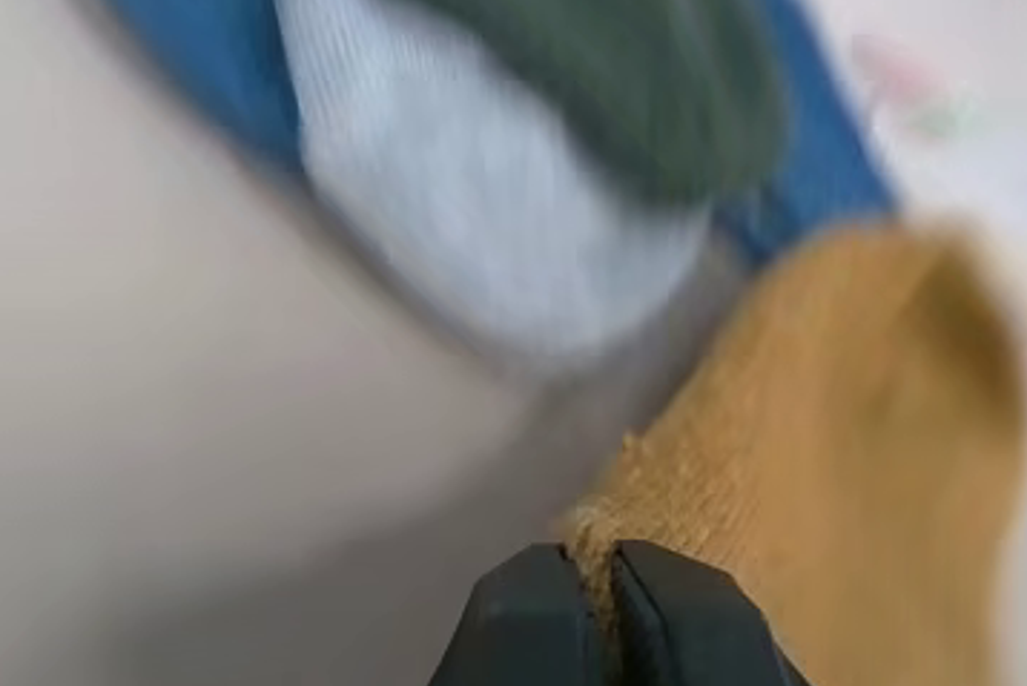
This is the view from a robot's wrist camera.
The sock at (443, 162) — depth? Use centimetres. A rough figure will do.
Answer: Somewhere near 14 cm.
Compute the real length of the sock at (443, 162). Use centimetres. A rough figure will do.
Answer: Looks like 6 cm.
